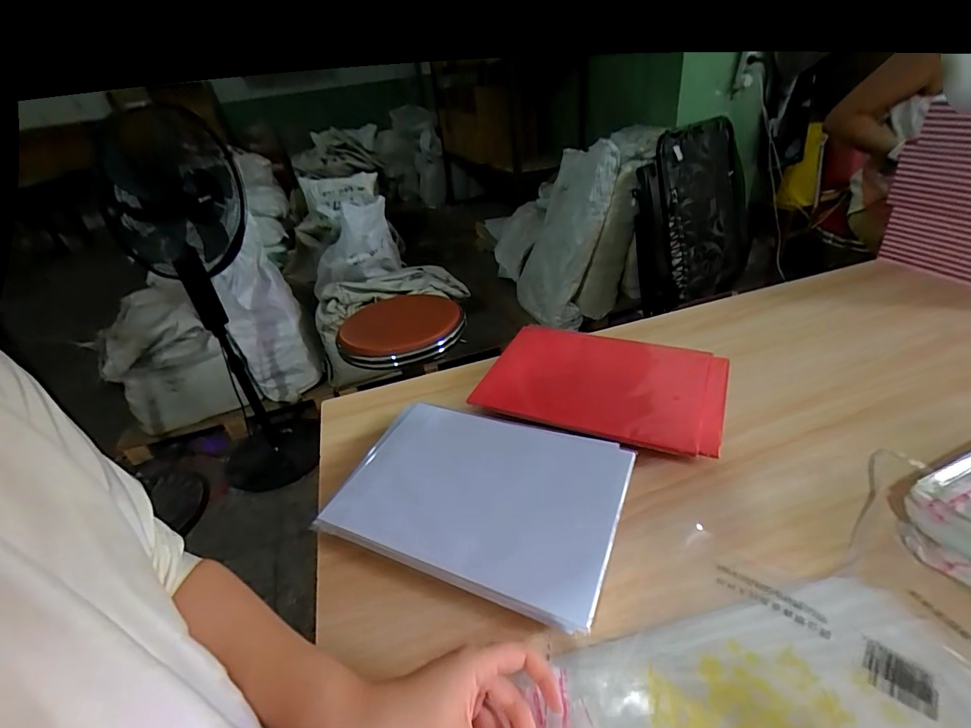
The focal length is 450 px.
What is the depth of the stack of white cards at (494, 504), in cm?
51.7
